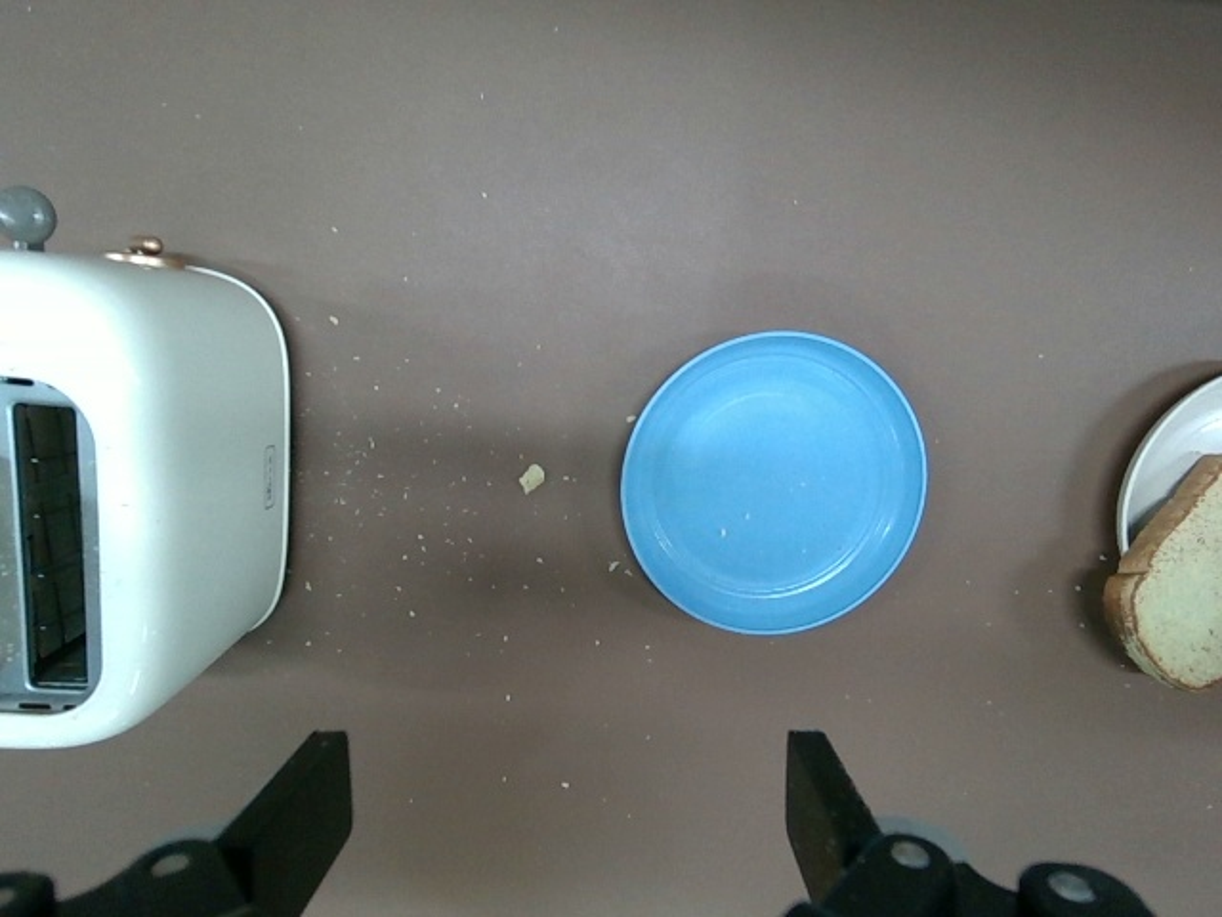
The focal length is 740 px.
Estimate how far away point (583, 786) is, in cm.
53.1
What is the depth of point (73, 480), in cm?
35.1
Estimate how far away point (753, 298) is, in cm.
47.2
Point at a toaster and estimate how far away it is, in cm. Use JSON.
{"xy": [142, 358], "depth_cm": 31.0}
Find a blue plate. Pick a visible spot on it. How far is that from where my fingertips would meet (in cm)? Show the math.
Where the fingertips would meet: pixel (570, 746), depth: about 16.4 cm
Blue plate: pixel (774, 482), depth: about 48.8 cm
Forward = object depth - fingertip depth = 48.8 - 16.4 = 32.4 cm
Right of the fingertips: about 11.4 cm
Down from the fingertips: about -5.2 cm
Straight-line distance = sqrt(forward^2 + right^2 + down^2) = sqrt(32.4^2 + 11.4^2 + (-5.2)^2) = 34.7 cm
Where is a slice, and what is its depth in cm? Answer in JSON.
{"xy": [1165, 591], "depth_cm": 47.2}
